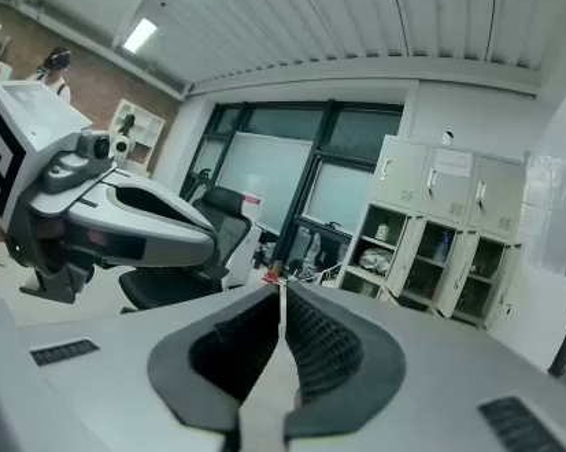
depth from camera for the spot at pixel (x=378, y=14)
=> 108.7 cm
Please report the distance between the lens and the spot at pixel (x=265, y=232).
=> 278.9 cm
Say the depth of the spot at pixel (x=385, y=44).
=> 138.6 cm
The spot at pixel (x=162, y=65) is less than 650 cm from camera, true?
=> yep
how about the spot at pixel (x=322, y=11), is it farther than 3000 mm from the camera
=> nope
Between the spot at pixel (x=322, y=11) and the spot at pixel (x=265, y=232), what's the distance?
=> 260.5 cm
